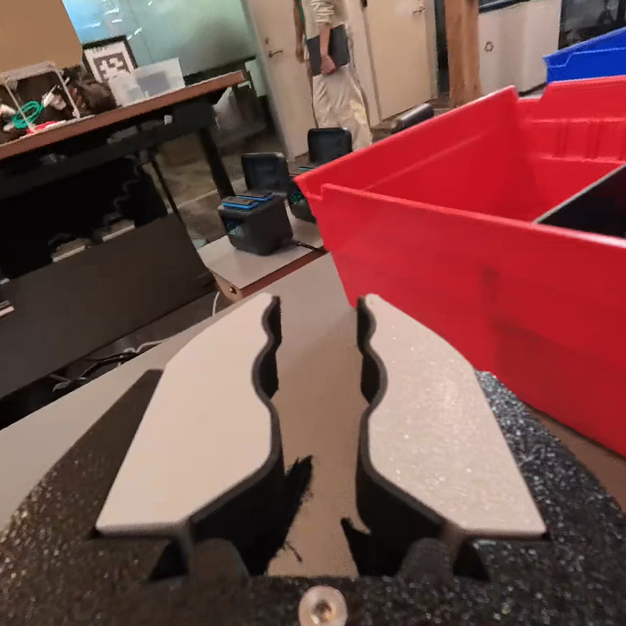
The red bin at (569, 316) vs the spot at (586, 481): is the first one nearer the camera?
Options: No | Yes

No

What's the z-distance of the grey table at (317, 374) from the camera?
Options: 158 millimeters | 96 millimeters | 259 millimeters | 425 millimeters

259 millimeters

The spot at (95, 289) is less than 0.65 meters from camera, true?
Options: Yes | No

Yes

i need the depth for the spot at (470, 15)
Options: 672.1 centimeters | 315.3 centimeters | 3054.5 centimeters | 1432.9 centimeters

315.3 centimeters

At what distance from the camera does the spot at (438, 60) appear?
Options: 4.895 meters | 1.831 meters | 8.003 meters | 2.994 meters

4.895 meters

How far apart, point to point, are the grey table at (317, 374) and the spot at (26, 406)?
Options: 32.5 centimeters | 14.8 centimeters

32.5 centimeters

